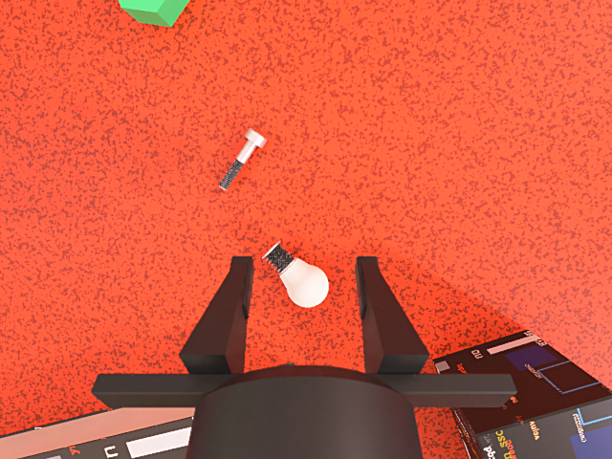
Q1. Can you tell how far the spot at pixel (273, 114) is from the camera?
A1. 19.8 cm.

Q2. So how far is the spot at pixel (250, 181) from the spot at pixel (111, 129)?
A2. 8.6 cm.

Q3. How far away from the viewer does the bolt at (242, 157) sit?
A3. 19.4 cm.

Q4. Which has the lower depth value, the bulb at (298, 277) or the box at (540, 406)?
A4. The box.

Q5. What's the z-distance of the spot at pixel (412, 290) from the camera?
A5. 20.4 cm.

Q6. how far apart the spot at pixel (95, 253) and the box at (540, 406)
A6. 24.1 cm.

